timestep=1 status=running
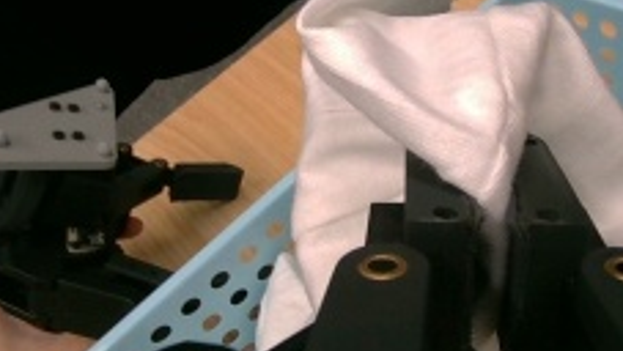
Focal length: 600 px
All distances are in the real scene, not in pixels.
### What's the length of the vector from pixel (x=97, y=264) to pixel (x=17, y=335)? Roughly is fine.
The 3D distance between pixel (x=97, y=264) and pixel (x=17, y=335) comes to 2 inches.

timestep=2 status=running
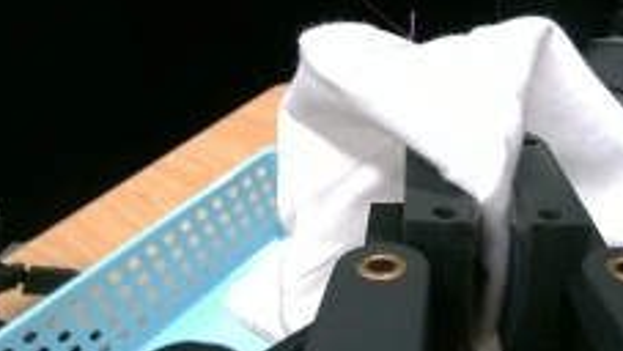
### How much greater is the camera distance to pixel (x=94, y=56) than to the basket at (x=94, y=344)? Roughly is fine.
Along the optical axis, pixel (x=94, y=56) is offset behind the basket at (x=94, y=344) by 33 inches.

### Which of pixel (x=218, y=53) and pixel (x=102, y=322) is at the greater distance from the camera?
From the camera's viewpoint, the farther of pixel (x=218, y=53) and pixel (x=102, y=322) is pixel (x=218, y=53).

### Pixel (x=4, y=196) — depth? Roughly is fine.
Pixel (x=4, y=196) appears at a camera distance of 53 inches.

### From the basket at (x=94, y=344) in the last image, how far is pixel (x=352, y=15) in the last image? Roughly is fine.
A straight line from the basket at (x=94, y=344) in the last image to pixel (x=352, y=15) in the last image would be 54 inches long.

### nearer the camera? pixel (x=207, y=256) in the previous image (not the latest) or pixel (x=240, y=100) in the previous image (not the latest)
Comparing pixel (x=207, y=256) in the previous image (not the latest) and pixel (x=240, y=100) in the previous image (not the latest), the smaller distance from the camera belongs to pixel (x=207, y=256) in the previous image (not the latest).

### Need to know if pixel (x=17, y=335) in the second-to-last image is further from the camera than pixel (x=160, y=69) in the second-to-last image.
no

